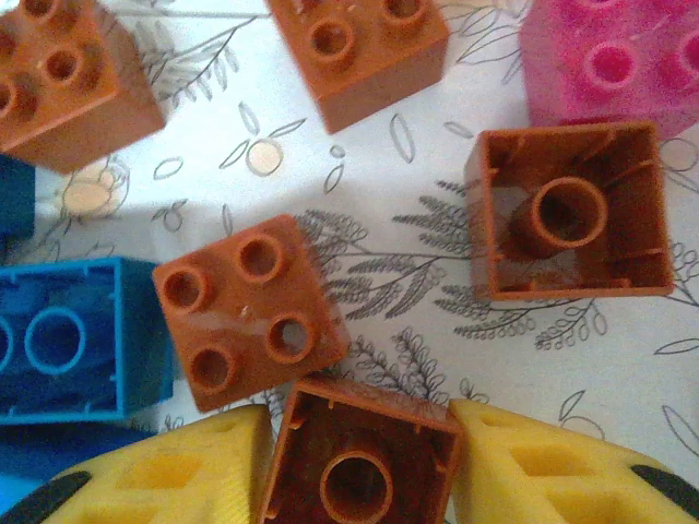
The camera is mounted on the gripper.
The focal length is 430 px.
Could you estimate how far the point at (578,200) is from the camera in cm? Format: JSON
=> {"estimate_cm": 8.3}
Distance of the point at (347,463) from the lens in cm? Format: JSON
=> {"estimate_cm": 8.8}
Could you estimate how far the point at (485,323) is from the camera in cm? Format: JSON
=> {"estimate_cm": 9.8}
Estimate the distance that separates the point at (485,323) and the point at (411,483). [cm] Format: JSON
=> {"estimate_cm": 3.8}
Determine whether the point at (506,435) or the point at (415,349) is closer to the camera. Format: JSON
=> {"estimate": "point at (506,435)"}
